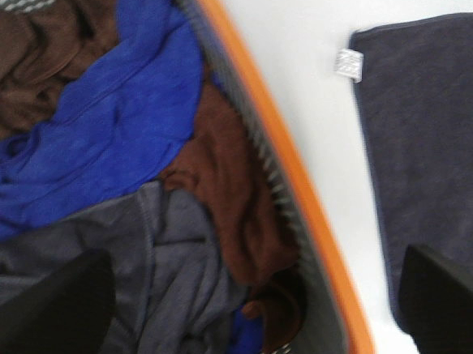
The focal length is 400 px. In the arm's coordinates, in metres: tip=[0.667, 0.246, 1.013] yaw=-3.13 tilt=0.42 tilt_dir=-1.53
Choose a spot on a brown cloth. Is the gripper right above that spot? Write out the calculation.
Brown cloth: at (235, 205)
Going straight down, the gripper lands at: (254, 225)
Offset right in the image ≈ -0.015 m
Offset up in the image ≈ 0.015 m
Image right, in the arm's axes = (cos(yaw), sin(yaw)) = (cos(-3.13), sin(-3.13)) = (-1.000, -0.012)
Image up, in the arm's axes = (-sin(yaw), cos(yaw)) = (0.012, -1.000)
Move = offset right × image right + offset up × image up = -0.015 × (-1.000, -0.012) + 0.015 × (0.012, -1.000) = (0.015, -0.015) m
Target = tip + move = (0.667, 0.246) + (0.015, -0.015) = (0.682, 0.231) m
Length of the move = √(0.015² + (-0.015)²) = 0.021 m
Lined up (within 0.02 m)? 0.021 ≥ 0.02, so no
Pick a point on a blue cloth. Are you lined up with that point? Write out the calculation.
Blue cloth: at (105, 132)
Going straight down, the gripper lands at: (254, 225)
Offset right in the image ≈ -0.134 m
Offset up in the image ≈ 0.078 m
Image right, in the arm's axes = (cos(yaw), sin(yaw)) = (cos(-3.13), sin(-3.13)) = (-1.000, -0.012)
Image up, in the arm's axes = (-sin(yaw), cos(yaw)) = (0.012, -1.000)
Move = offset right × image right + offset up × image up = -0.134 × (-1.000, -0.012) + 0.078 × (0.012, -1.000) = (0.135, -0.076) m
Target = tip + move = (0.667, 0.246) + (0.135, -0.076) = (0.802, 0.170) m
Length of the move = √(0.135² + (-0.076)²) = 0.155 m
Lined up (within 0.02 m)? 0.155 ≥ 0.02, so no
